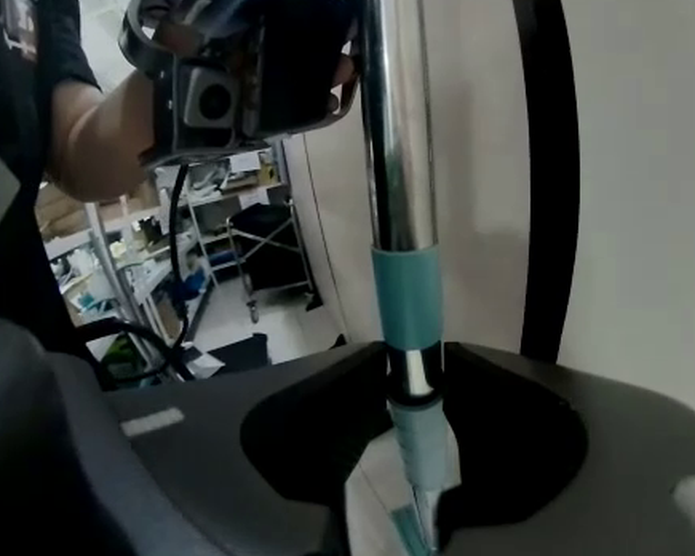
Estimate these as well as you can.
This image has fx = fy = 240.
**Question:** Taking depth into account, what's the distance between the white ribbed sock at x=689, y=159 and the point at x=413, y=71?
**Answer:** White ribbed sock not visible

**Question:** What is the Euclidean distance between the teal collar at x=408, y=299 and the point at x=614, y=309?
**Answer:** 4.3 in

